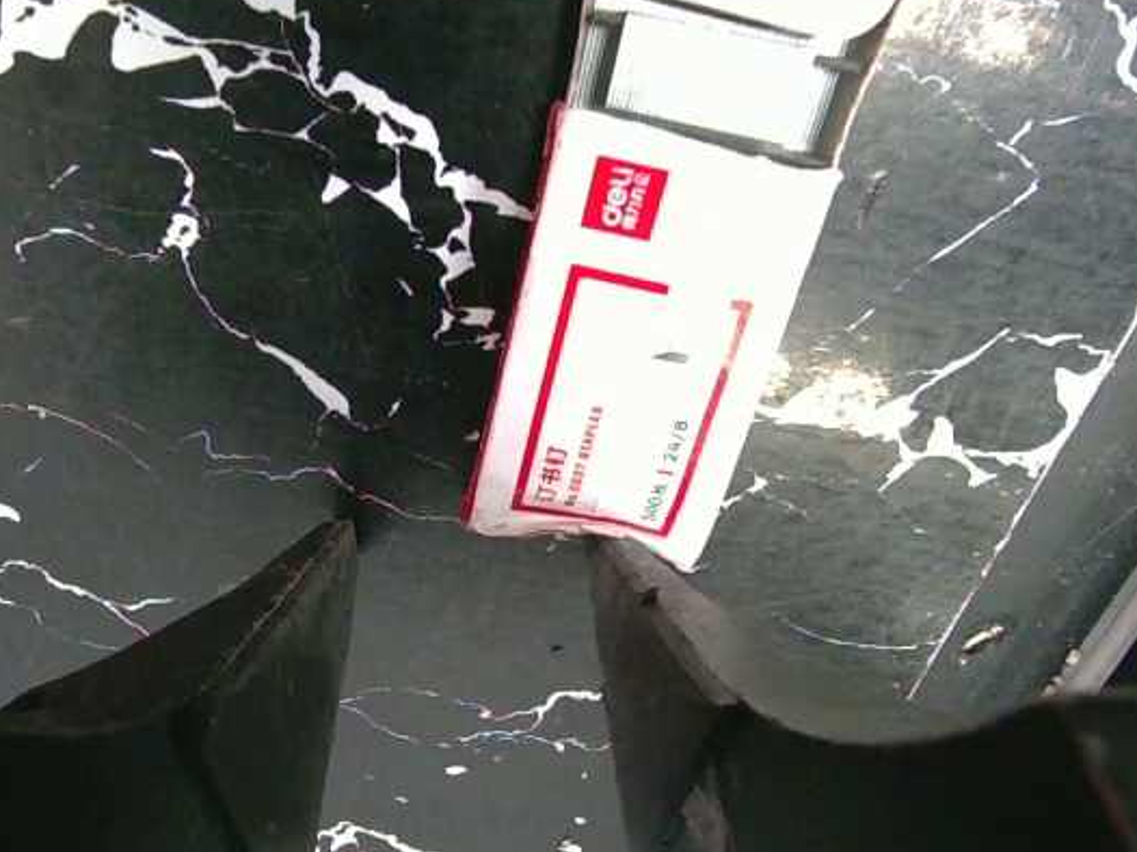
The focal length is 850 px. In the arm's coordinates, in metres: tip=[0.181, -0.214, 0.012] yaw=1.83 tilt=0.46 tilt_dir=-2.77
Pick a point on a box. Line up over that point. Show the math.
Box: pixel (733, 24)
Spot straight below the gripper: (471, 527)
Error right in the image ≈ 0.034 m
Error up in the image ≈ 0.082 m
Image right, in the arm's axes = (cos(yaw), sin(yaw)) = (cos(1.83), sin(1.83)) = (-0.256, 0.967)
Image up, in the arm's axes = (-sin(yaw), cos(yaw)) = (-0.967, -0.256)
Move = error right × image right + error up × image up = 0.034 × (-0.256, 0.967) + 0.082 × (-0.967, -0.256) = (-0.088, 0.012) m
Goal = tip + move = (0.181, -0.214) + (-0.088, 0.012) = (0.093, -0.202) m
Length of the move = √((-0.088)² + 0.012²) = 0.089 m
Lined up before the move (within 0.02 m)? 0.089 ≥ 0.02, so no
